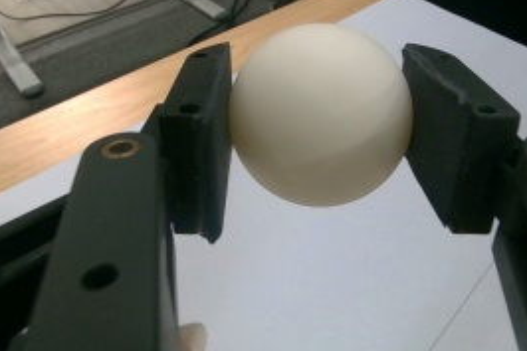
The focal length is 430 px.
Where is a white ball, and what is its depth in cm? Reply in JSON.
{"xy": [319, 117], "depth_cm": 9.7}
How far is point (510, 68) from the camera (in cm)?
50.8
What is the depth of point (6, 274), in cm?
6.5
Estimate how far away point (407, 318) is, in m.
0.282
